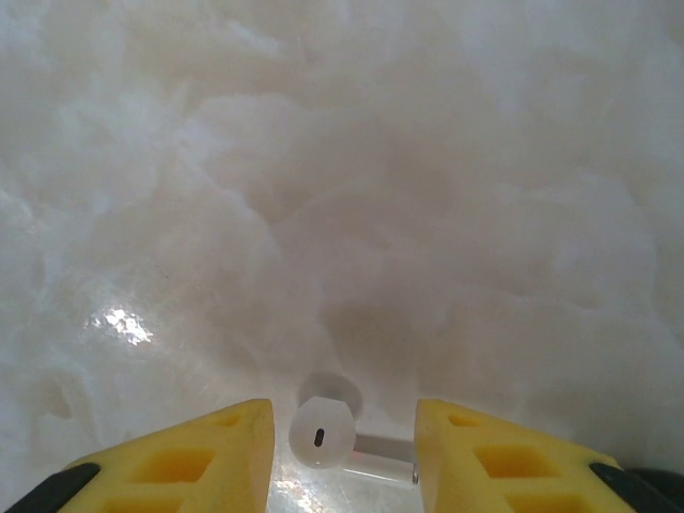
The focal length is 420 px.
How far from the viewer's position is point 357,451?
106 mm

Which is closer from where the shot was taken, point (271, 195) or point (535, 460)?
point (535, 460)

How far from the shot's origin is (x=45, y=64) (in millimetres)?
104

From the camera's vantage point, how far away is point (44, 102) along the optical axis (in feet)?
0.343

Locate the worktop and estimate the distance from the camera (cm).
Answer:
[320, 160], 9.9 cm

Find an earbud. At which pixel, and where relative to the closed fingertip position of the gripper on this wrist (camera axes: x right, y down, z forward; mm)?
(324, 433), offset (-5, 4, 3)

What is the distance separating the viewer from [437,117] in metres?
0.095

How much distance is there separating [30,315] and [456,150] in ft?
0.387

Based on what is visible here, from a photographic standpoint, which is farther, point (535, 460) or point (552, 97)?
point (552, 97)

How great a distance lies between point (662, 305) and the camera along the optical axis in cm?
9.4

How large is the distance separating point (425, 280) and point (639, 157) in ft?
0.176

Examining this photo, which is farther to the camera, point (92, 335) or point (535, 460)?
point (92, 335)

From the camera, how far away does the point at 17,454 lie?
4.60 inches

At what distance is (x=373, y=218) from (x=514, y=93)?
42 millimetres

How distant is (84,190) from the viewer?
0.348ft

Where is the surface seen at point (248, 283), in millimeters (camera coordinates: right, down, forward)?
(-23, 6, 104)

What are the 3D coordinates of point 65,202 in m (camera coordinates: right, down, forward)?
(-0.071, -0.015, 0.107)

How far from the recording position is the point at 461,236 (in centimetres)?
9.7

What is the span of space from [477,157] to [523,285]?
0.103 ft
